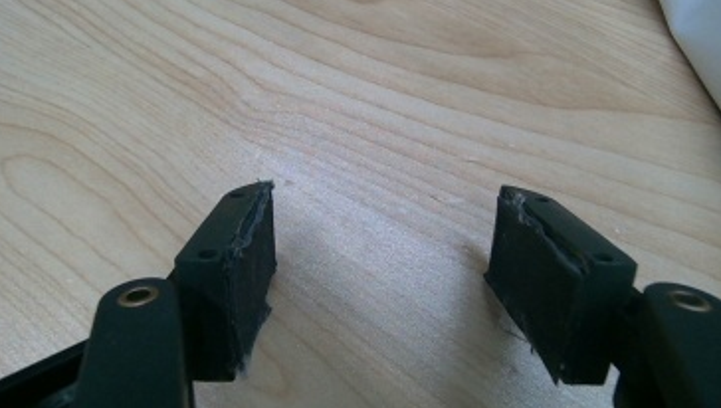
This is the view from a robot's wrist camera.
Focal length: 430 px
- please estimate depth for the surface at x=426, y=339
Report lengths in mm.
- About 101 mm
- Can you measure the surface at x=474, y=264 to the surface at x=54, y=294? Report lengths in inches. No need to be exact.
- About 4 in
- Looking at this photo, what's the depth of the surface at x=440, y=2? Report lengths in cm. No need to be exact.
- About 16 cm
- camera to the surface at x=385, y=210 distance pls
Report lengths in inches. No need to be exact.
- About 5 in
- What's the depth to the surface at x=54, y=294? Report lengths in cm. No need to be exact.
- About 10 cm
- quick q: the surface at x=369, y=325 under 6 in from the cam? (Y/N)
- Y
